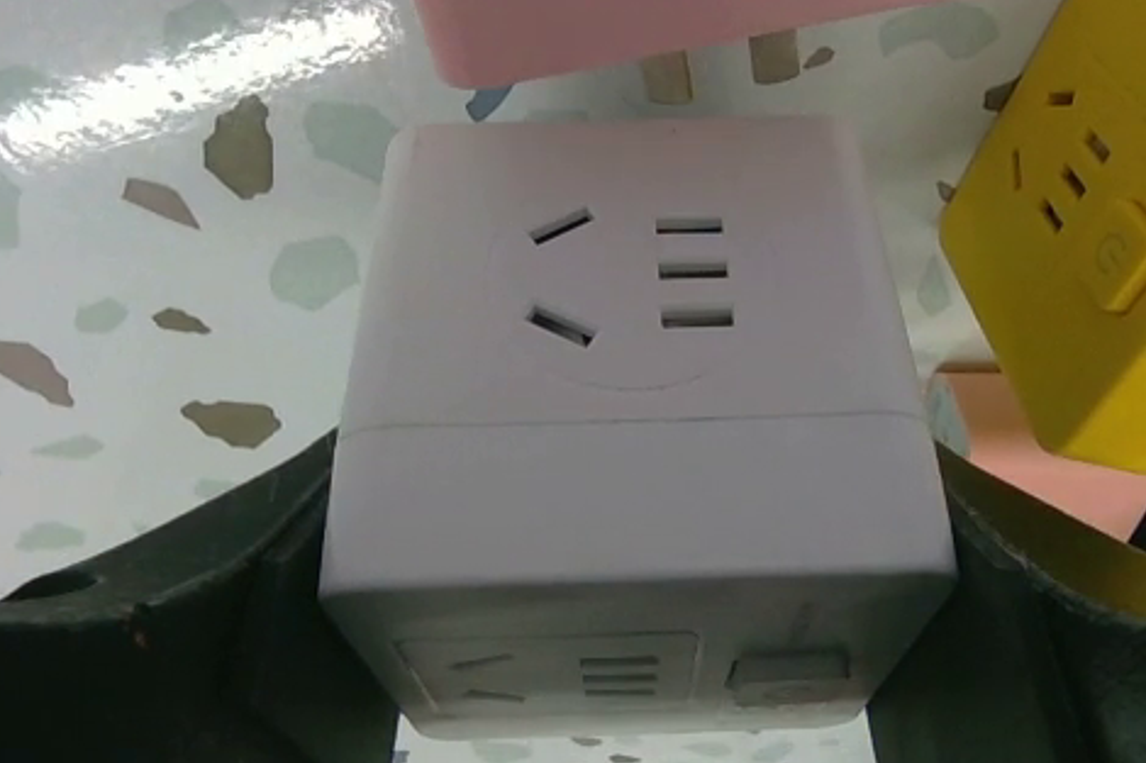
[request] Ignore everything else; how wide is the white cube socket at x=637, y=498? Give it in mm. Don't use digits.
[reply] Fifty-eight millimetres
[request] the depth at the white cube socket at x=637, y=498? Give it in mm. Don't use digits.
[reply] Ninety millimetres
